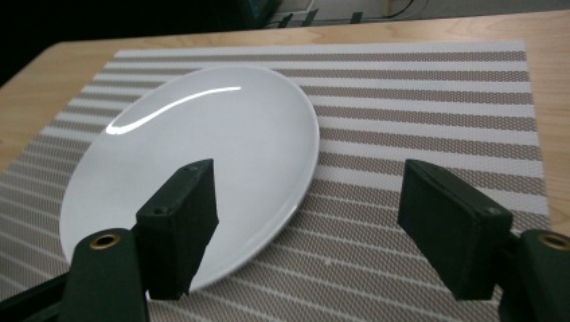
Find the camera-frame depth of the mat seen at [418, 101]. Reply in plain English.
The mat seen at [418, 101] sits 0.215m from the camera.

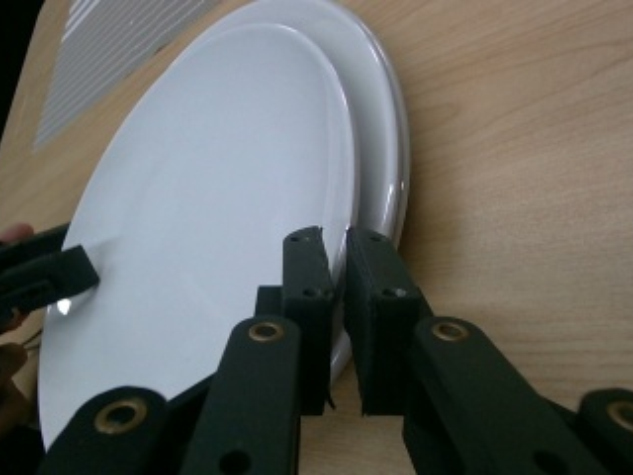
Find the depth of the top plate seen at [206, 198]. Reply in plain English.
The top plate seen at [206, 198] sits 0.194m from the camera.

